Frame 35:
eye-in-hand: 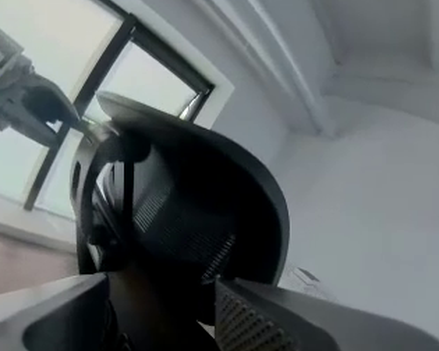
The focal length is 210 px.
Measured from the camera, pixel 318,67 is 233 cm away.
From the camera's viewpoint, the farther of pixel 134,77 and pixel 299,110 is pixel 299,110.
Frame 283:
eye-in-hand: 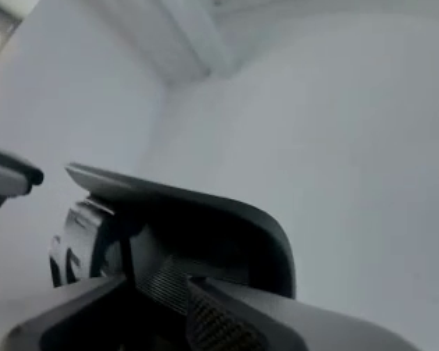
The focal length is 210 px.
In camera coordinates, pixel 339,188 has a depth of 99 cm.
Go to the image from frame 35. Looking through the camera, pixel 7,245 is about 91 cm away.
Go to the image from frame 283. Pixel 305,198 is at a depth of 102 cm.
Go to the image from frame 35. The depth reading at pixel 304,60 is 210 cm.
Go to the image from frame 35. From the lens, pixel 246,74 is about 183 cm away.
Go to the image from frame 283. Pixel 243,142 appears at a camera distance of 123 cm.
